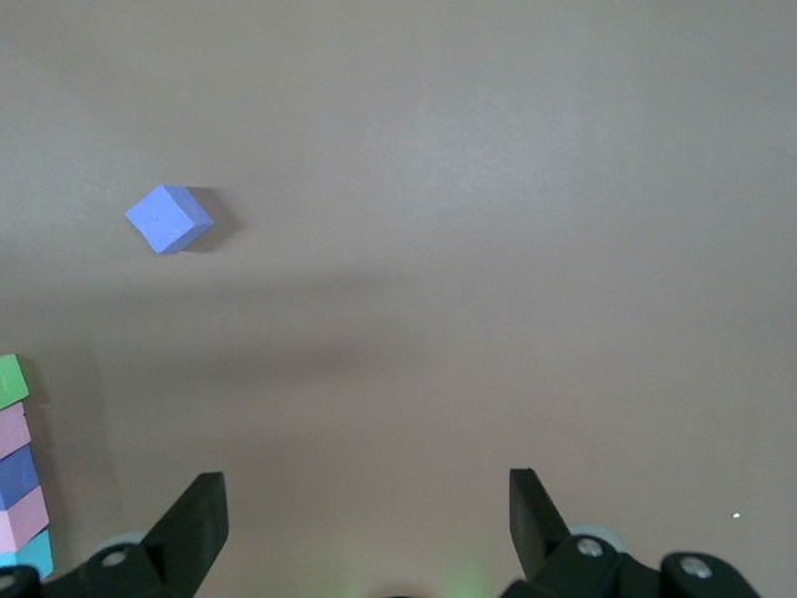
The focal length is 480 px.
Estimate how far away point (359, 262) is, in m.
0.619
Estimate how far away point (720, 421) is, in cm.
65.4
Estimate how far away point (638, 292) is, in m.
0.622
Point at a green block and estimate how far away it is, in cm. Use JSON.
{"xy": [11, 381], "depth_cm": 63.6}
